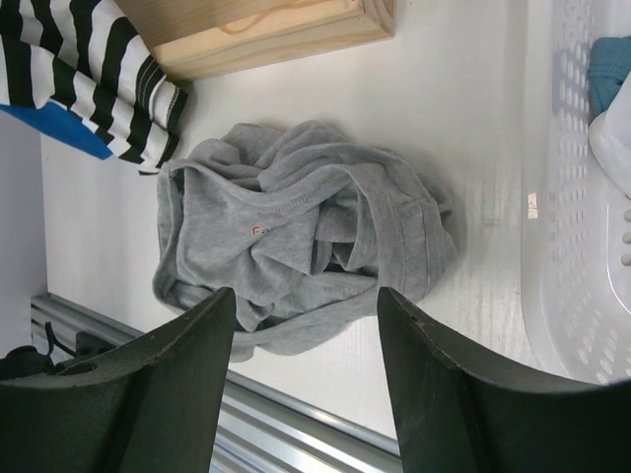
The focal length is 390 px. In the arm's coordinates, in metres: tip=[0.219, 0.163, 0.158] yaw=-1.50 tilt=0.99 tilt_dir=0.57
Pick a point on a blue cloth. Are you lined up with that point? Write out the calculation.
Blue cloth: at (609, 63)
Spot straight below the gripper: (405, 268)
Gap right in the picture ≈ 0.095 m
Gap up in the picture ≈ 0.104 m
Picture right, in the arm's axes = (cos(yaw), sin(yaw)) = (cos(-1.50), sin(-1.50)) = (0.071, -0.997)
Picture up, in the arm's axes = (-sin(yaw), cos(yaw)) = (0.997, 0.071)
Move = gap right × picture right + gap up × picture up = 0.095 × (0.071, -0.997) + 0.104 × (0.997, 0.071) = (0.110, -0.087) m
New position = tip + move = (0.219, 0.163) + (0.110, -0.087) = (0.329, 0.076) m
Distance to move = √(0.110² + (-0.087)²) = 0.140 m
Lined up (within 0.02 m)? 0.140 ≥ 0.02, so no
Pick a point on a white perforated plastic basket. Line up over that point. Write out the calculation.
White perforated plastic basket: at (577, 224)
Spot straight below the gripper: (405, 268)
Gap right in the picture ≈ 0.084 m
Gap up in the picture ≈ 0.027 m
Picture right, in the arm's axes = (cos(yaw), sin(yaw)) = (cos(-1.50), sin(-1.50)) = (0.071, -0.997)
Picture up, in the arm's axes = (-sin(yaw), cos(yaw)) = (0.997, 0.071)
Move = gap right × picture right + gap up × picture up = 0.084 × (0.071, -0.997) + 0.027 × (0.997, 0.071) = (0.033, -0.082) m
New position = tip + move = (0.219, 0.163) + (0.033, -0.082) = (0.252, 0.081) m
Distance to move = √(0.033² + (-0.082)²) = 0.088 m
Lined up to begin with (within 0.02 m)? 0.088 ≥ 0.02, so no
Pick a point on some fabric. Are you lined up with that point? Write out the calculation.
Fabric: at (301, 219)
Spot straight below the gripper: (405, 268)
Gap right in the picture ≈ -0.072 m
Gap up in the picture ≈ 0.029 m
Picture right, in the arm's axes = (cos(yaw), sin(yaw)) = (cos(-1.50), sin(-1.50)) = (0.071, -0.997)
Picture up, in the arm's axes = (-sin(yaw), cos(yaw)) = (0.997, 0.071)
Move = gap right × picture right + gap up × picture up = -0.072 × (0.071, -0.997) + 0.029 × (0.997, 0.071) = (0.024, 0.074) m
New position = tip + move = (0.219, 0.163) + (0.024, 0.074) = (0.243, 0.237) m
Distance to move = √(0.024² + 0.074²) = 0.078 m
Lined up (within 0.02 m)? 0.078 ≥ 0.02, so no
